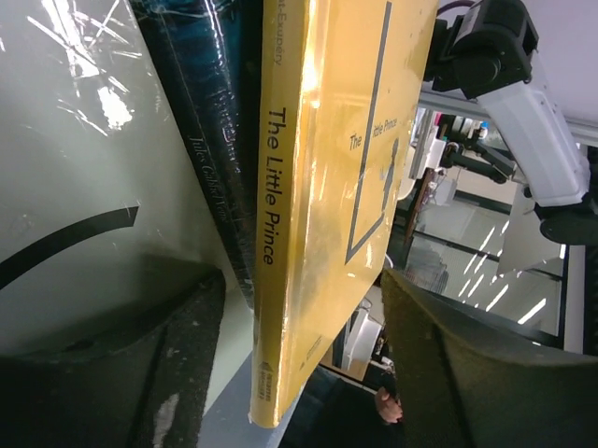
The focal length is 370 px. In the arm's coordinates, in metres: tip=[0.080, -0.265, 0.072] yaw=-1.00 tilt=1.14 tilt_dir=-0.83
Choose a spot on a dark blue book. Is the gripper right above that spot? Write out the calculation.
Dark blue book: pixel (204, 42)
Spot straight below the gripper: (300, 271)
Error right in the picture ≈ -0.014 m
Error up in the picture ≈ 0.089 m
Picture right, in the arm's axes = (cos(yaw), sin(yaw)) = (cos(-1.00), sin(-1.00)) = (0.540, -0.841)
Picture up, in the arm's axes = (-sin(yaw), cos(yaw)) = (0.841, 0.540)
Move = error right × picture right + error up × picture up = -0.014 × (0.540, -0.841) + 0.089 × (0.841, 0.540) = (0.067, 0.060) m
Target = tip + move = (0.080, -0.265) + (0.067, 0.060) = (0.147, -0.205) m
Distance to move = √(0.067² + 0.060²) = 0.090 m
Lined up (within 0.02 m)? 0.090 ≥ 0.02, so no
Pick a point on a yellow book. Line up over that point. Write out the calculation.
Yellow book: pixel (343, 61)
Spot straight below the gripper: (300, 271)
Error right in the picture ≈ 0.017 m
Error up in the picture ≈ 0.078 m
Picture right, in the arm's axes = (cos(yaw), sin(yaw)) = (cos(-1.00), sin(-1.00)) = (0.540, -0.841)
Picture up, in the arm's axes = (-sin(yaw), cos(yaw)) = (0.841, 0.540)
Move = error right × picture right + error up × picture up = 0.017 × (0.540, -0.841) + 0.078 × (0.841, 0.540) = (0.075, 0.028) m
Target = tip + move = (0.080, -0.265) + (0.075, 0.028) = (0.155, -0.237) m
Distance to move = √(0.075² + 0.028²) = 0.080 m
Lined up before moving (within 0.02 m)? 0.080 ≥ 0.02, so no
